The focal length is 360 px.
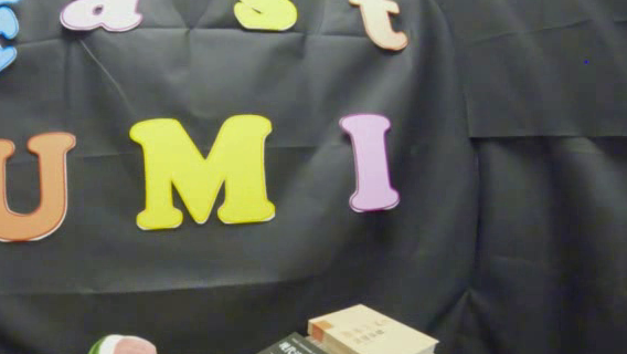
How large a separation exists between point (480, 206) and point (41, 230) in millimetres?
1350

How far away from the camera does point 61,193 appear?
715 mm

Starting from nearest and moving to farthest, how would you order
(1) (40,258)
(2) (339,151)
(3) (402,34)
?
(1) (40,258) < (2) (339,151) < (3) (402,34)

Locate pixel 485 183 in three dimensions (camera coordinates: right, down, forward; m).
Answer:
(0.613, 0.001, 1.139)

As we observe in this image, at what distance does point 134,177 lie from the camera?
791 millimetres

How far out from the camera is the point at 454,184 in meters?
1.131

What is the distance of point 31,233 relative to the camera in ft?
2.189

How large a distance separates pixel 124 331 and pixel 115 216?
34.7cm

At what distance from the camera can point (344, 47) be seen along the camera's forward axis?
1.029 m

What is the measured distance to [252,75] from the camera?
2.993 feet

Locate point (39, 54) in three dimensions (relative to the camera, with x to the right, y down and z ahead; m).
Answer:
(-0.701, -0.430, 0.710)

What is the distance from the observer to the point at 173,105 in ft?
2.731

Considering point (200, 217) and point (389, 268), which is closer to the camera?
point (200, 217)

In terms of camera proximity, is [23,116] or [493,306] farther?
[493,306]

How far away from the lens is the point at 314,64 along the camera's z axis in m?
0.986

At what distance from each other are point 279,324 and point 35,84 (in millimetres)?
1014

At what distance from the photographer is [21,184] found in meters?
0.674

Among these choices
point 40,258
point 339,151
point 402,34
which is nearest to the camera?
point 40,258

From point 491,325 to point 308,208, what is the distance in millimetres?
780

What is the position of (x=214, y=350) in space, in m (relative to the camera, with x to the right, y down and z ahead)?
(-0.236, 0.523, 0.811)

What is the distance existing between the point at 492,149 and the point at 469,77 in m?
0.300

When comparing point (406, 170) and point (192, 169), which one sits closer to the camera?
point (192, 169)

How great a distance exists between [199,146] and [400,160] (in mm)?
588
